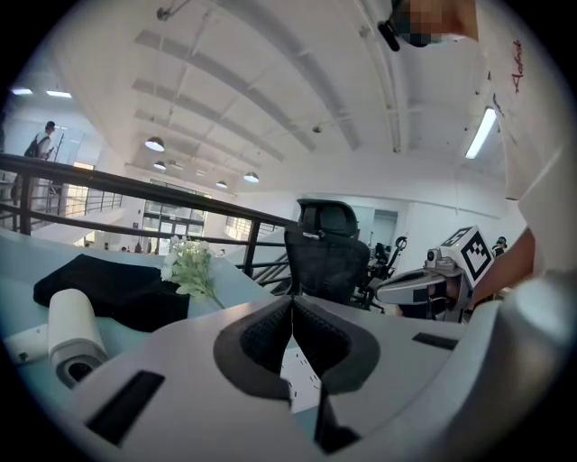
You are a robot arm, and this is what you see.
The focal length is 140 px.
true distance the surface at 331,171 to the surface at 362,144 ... 125 cm
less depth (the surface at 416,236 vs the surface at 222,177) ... the surface at 416,236
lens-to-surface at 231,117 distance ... 328 cm
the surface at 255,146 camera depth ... 447 cm
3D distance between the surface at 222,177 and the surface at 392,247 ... 780 cm
